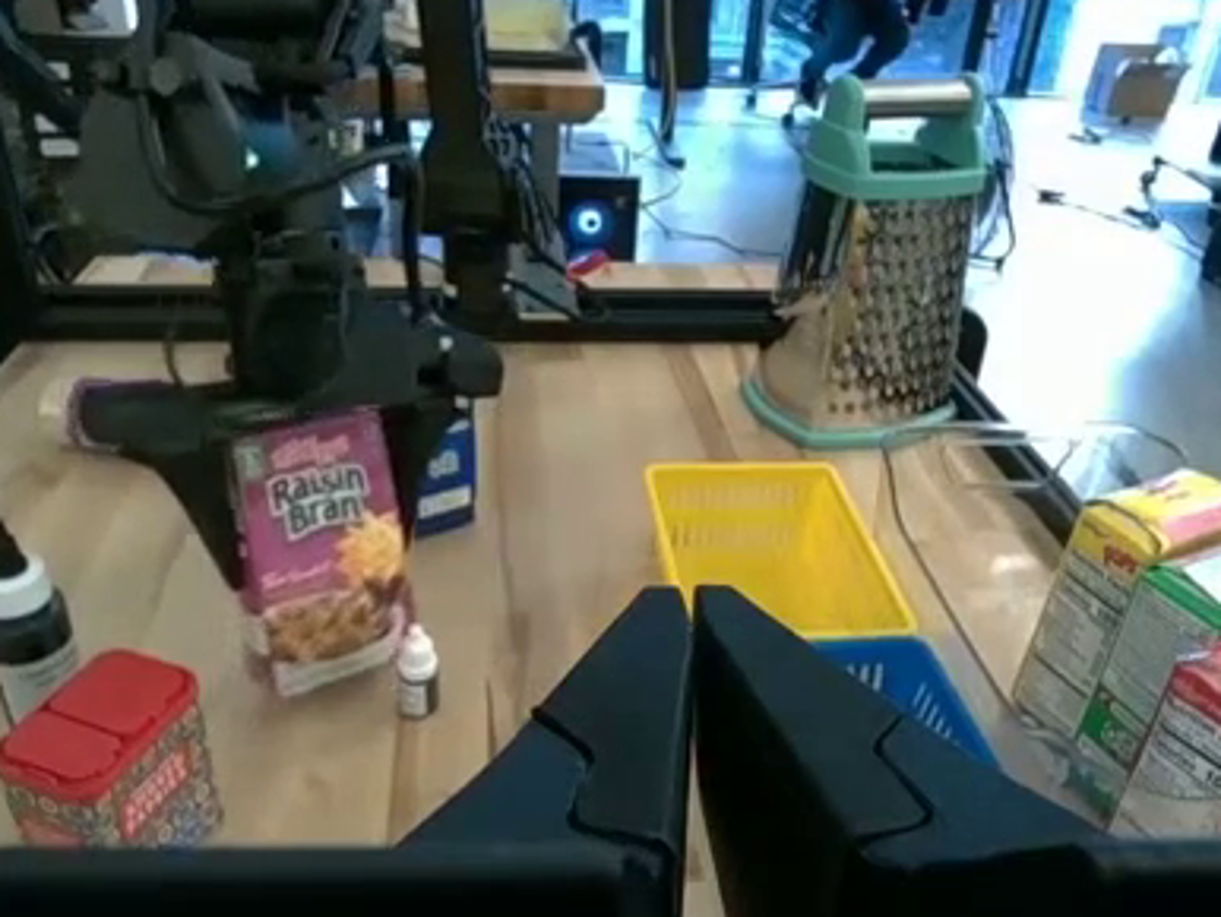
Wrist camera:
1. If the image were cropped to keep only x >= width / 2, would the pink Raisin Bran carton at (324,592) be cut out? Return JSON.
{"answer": "yes"}
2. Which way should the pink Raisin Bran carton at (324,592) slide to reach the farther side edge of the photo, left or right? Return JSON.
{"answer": "right"}
